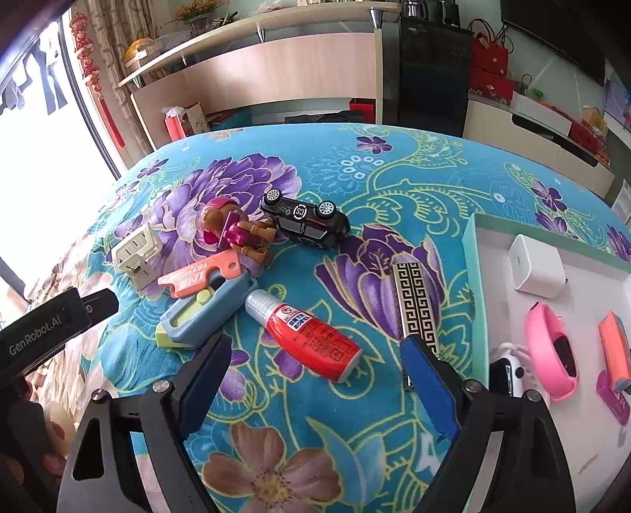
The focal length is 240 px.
Side to side, the width of the red bottle near (316, 344) is about 2.3 cm.
From the viewpoint of this photo, the red bottle near (316, 344) is 11.8 cm away.
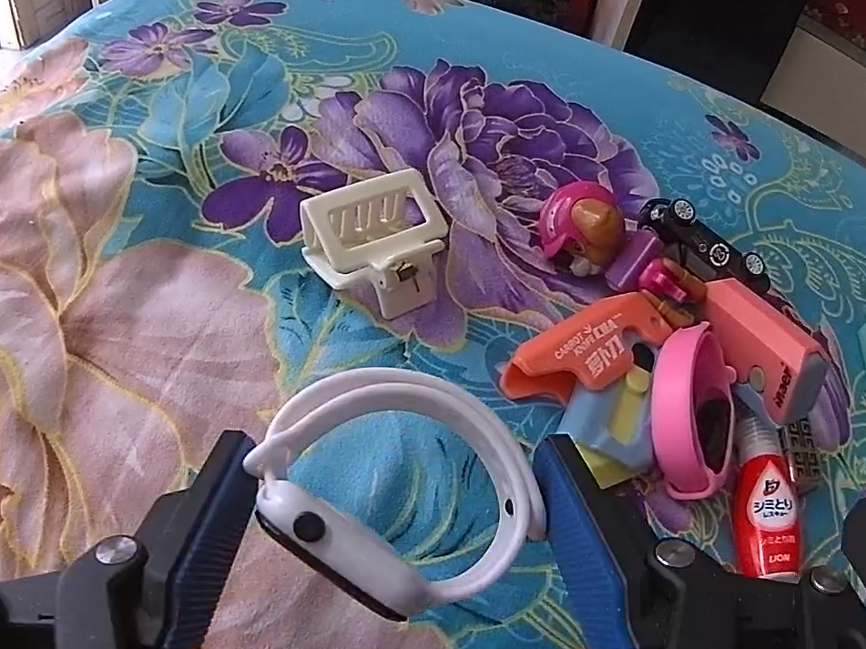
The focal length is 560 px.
From the viewpoint of this photo, the flowered bedspread near (33, 336) is 18.3 cm away.
